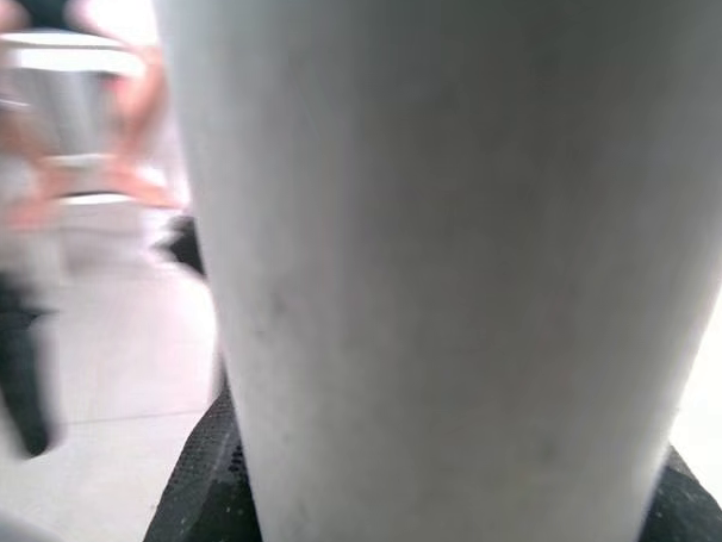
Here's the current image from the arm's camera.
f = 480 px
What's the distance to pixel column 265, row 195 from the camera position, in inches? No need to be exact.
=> The depth is 2 inches.
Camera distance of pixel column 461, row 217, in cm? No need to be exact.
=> Looks like 4 centimeters.
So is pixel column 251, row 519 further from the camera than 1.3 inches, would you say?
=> Yep.
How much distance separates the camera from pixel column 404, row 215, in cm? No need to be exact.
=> Maybe 4 centimeters.
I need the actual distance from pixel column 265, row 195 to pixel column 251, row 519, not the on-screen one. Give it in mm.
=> It comes to 41 millimeters.
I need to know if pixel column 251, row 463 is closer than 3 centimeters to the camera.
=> Nope.
